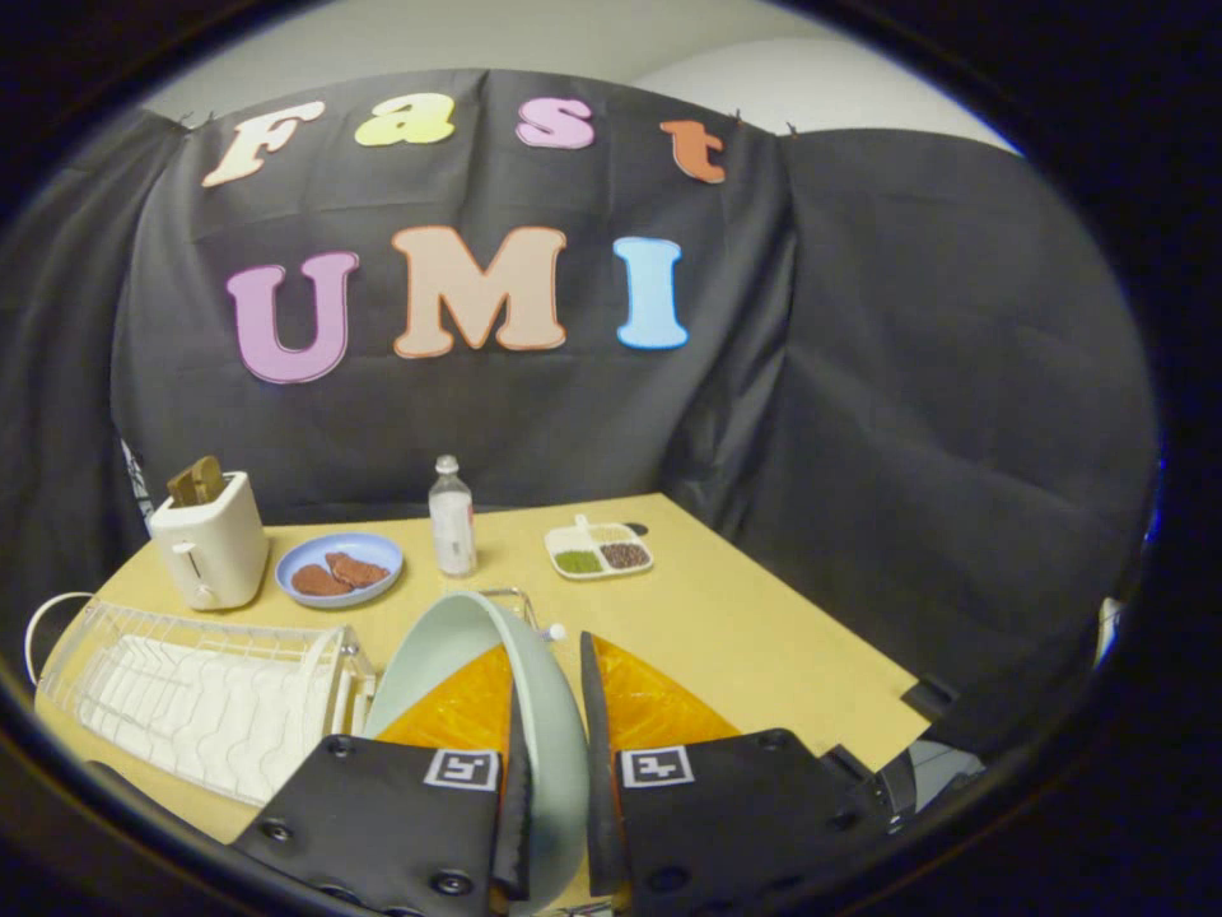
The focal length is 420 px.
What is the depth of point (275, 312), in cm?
67.0
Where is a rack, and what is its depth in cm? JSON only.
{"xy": [252, 692], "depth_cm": 30.1}
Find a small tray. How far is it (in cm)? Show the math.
Position in the image: (586, 536)
Opposite edges: (547, 552), (641, 540)
Size in the image = √((641 − 547)² + (552 − 540)²) = 95 px
Physical size ≈ 16.0 cm
Distance = focal length × physical size ÷ size in the image = 420 × 16.0 ÷ 95 = 70.7 cm
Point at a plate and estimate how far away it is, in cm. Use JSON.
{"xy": [365, 545], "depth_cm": 62.8}
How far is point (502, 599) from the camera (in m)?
0.547
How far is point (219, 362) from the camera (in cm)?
65.7
